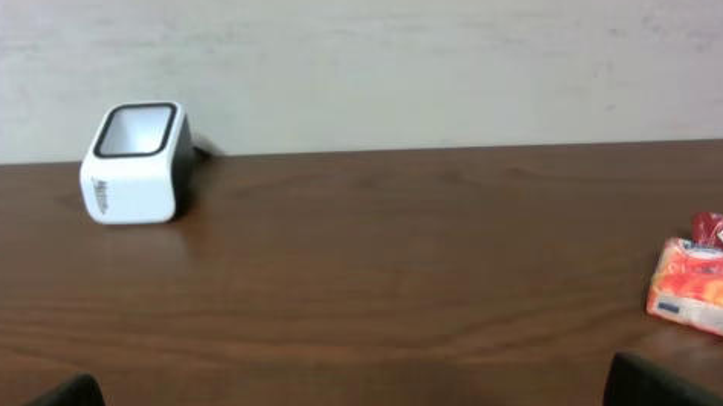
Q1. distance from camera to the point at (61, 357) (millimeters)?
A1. 329 mm

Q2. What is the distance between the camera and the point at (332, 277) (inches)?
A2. 16 in

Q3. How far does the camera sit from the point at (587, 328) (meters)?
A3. 0.34 m

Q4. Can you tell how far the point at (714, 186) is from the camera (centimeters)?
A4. 52 cm

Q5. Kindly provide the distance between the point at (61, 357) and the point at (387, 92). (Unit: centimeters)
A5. 43 cm

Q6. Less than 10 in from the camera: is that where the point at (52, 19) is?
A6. Nope

